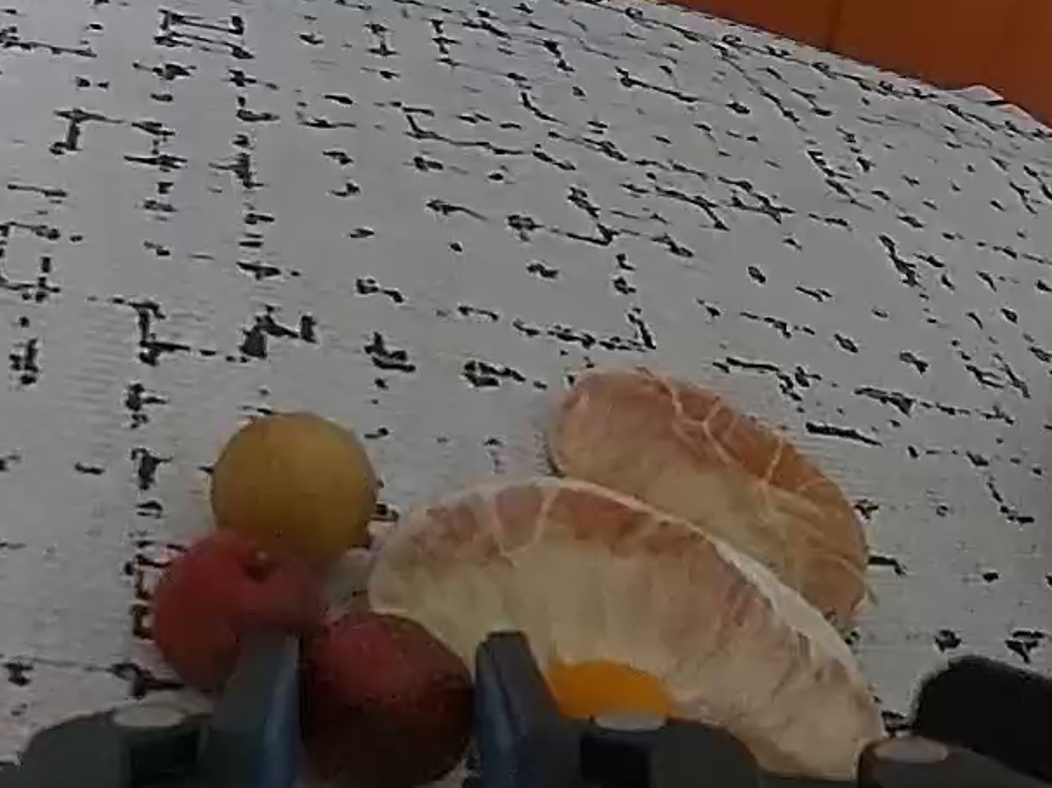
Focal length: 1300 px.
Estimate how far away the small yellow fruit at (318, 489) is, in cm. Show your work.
True size ≈ 2.5 cm
Edges: (220, 457), (373, 508)
Apparent size = √((373 − 220)² + (508 − 457)²) = 161 px
Depth = focal length × true size ÷ apparent size = 1300 × 2.5 ÷ 161 = 20.2 cm
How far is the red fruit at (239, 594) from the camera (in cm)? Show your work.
True size ≈ 2.3 cm
Edges: (158, 649), (293, 560)
Apparent size = √((293 − 158)² + (649 − 560)²) = 162 px
Depth = focal length × true size ÷ apparent size = 1300 × 2.3 ÷ 162 = 18.5 cm
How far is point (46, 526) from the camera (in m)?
0.20
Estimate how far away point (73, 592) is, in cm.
18.7
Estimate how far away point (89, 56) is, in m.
0.33
